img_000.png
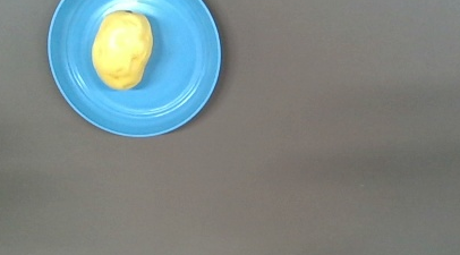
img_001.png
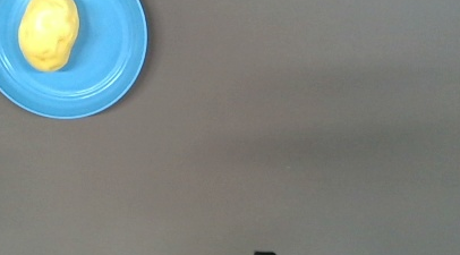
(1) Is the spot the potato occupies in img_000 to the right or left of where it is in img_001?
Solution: right
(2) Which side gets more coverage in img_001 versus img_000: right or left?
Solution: right
